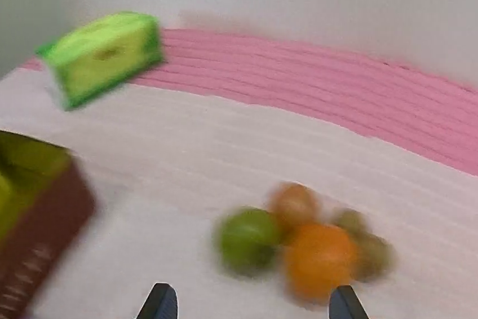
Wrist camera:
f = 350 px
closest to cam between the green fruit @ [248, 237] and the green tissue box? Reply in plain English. Comparing the green fruit @ [248, 237] with the green tissue box, the nearer to the camera is the green fruit.
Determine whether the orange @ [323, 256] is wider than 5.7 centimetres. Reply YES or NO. NO
